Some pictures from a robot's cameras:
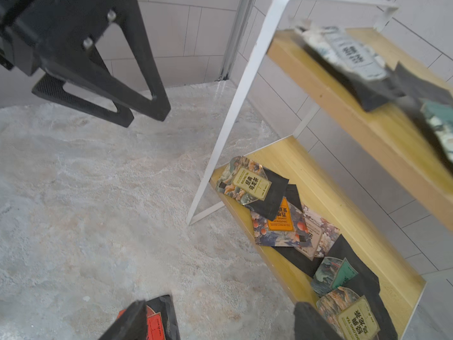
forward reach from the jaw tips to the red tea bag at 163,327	15 cm
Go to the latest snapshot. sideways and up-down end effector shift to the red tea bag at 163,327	Left by 9 cm, then down by 24 cm
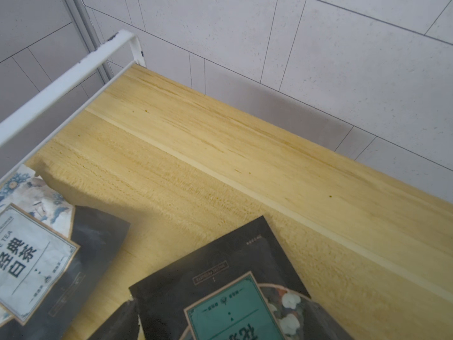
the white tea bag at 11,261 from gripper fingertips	11 cm
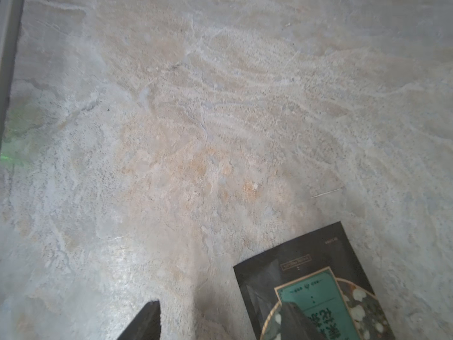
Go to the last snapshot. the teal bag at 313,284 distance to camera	13 cm
